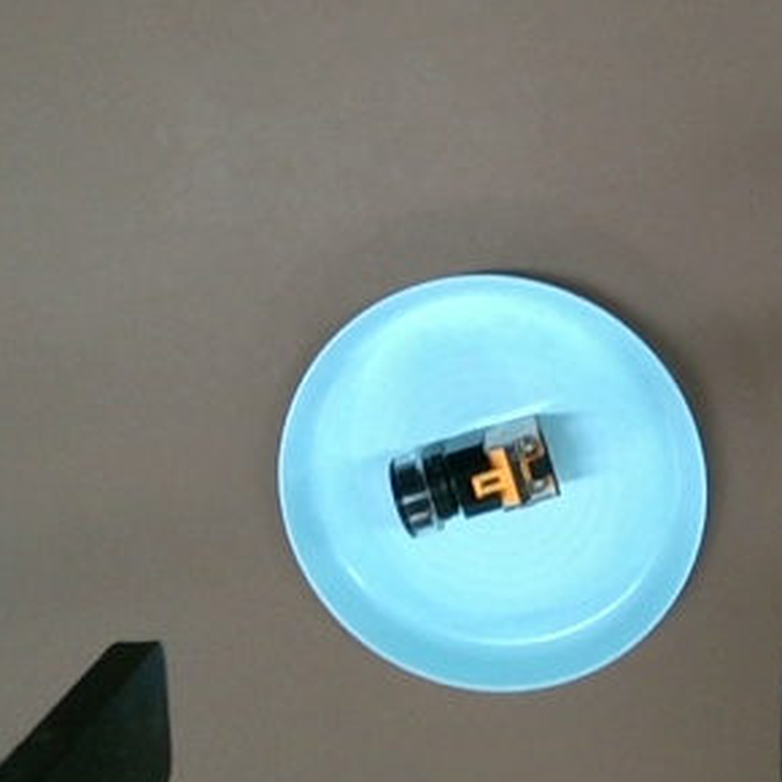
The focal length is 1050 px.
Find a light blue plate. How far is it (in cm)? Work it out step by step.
Pixel: (524, 599)
Edges: (281, 482), (705, 482)
Apparent span = 705 - 281 = 424 px
Actual span ≈ 18.4 cm
Distance = focal length × actual span / apparent span = 1050 × 18.4 / 424 = 45.6 cm
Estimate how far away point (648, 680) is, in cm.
47.4
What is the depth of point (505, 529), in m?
0.463
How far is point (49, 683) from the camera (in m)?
0.510
